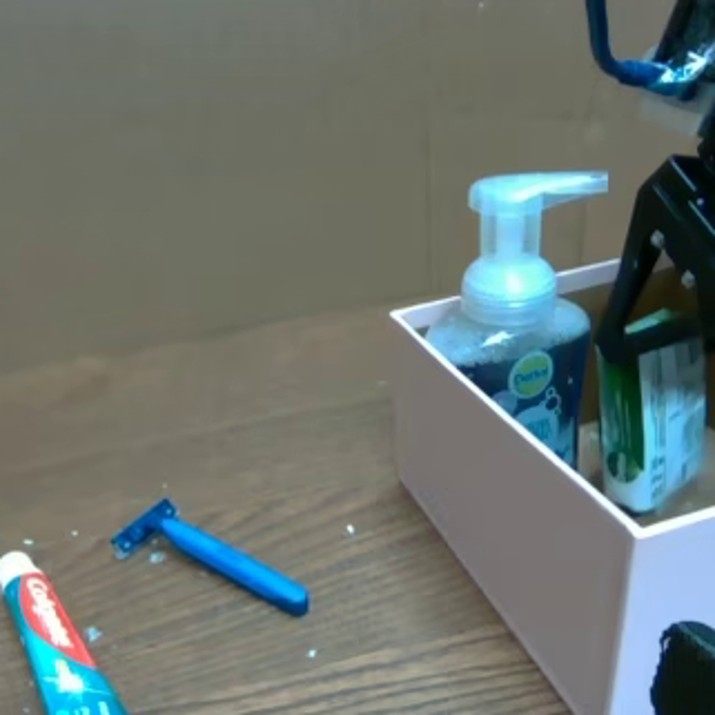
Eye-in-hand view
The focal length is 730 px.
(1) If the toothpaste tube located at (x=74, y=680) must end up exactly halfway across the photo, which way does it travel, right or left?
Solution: Right.
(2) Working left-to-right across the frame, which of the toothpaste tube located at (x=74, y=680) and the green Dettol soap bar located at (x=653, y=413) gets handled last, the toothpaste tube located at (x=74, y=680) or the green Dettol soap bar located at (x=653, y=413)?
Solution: The green Dettol soap bar.
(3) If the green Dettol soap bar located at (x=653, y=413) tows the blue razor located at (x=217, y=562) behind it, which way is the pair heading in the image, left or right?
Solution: Right.
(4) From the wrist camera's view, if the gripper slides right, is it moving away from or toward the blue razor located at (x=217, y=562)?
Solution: Away from.
